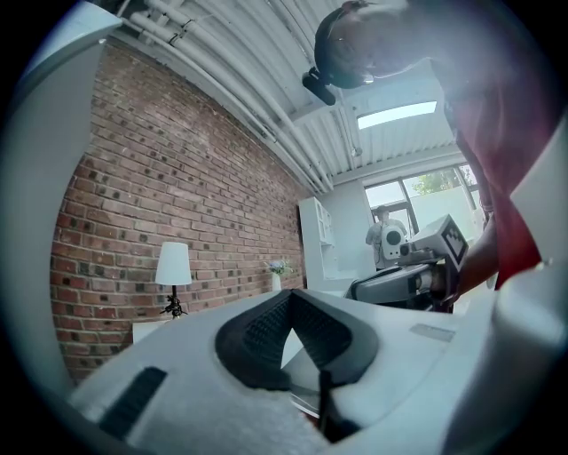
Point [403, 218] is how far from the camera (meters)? 2.307 meters or so.
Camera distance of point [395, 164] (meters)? It's roughly 2.153 meters from the lens.
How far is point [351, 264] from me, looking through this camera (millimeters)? 2346 millimeters.
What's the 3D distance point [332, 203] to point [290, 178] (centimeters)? I'd say 120.3 centimeters.
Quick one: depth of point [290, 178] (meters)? 2.038 meters from the camera.
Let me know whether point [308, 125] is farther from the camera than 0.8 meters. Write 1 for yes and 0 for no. 1
